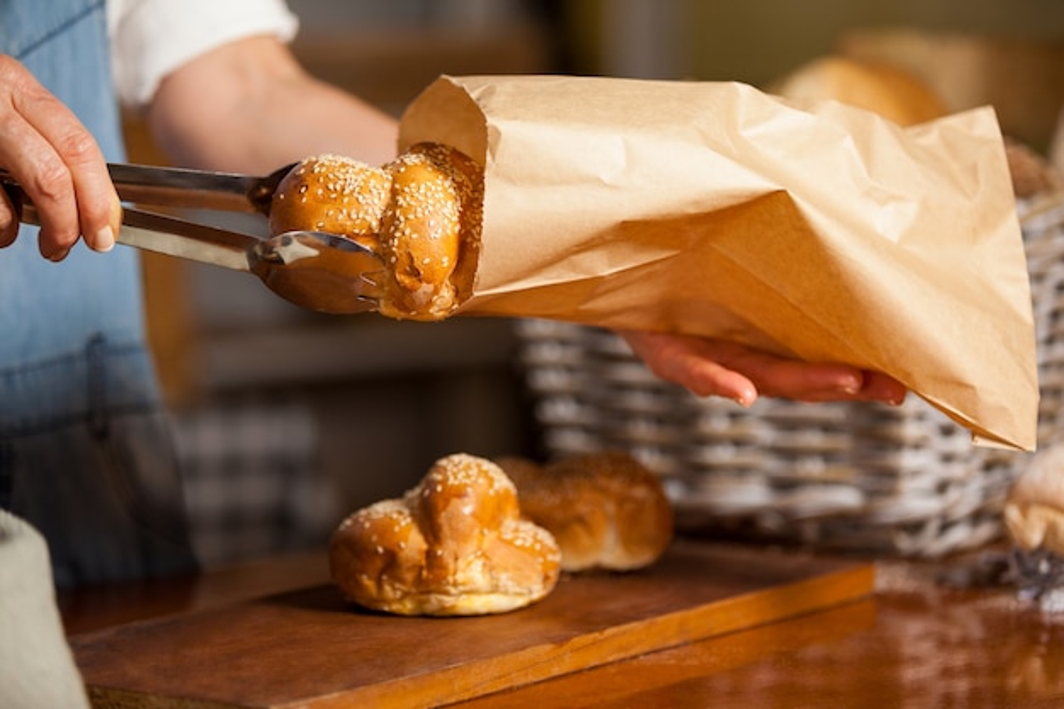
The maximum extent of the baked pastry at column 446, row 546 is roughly 110 millimeters.
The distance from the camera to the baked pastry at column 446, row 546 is 1157 millimeters.
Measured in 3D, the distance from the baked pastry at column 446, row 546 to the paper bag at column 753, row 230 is 215 millimeters.
